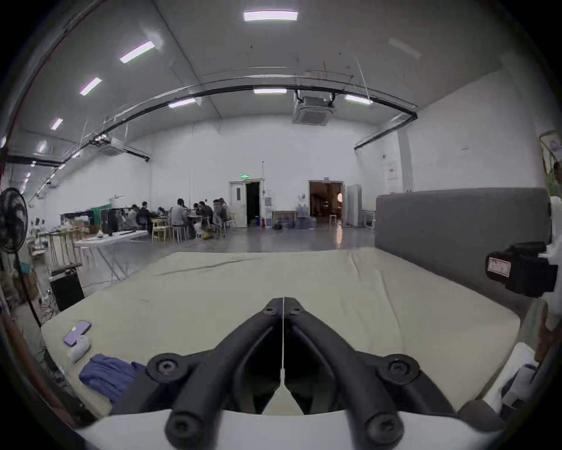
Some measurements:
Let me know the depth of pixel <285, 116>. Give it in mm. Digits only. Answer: 6737
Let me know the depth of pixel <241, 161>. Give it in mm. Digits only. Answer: 6882
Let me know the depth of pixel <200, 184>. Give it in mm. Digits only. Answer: 6858
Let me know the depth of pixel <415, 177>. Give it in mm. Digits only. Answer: 5763
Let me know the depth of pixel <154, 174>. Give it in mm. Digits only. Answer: 6606
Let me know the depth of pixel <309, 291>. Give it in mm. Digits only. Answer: 735
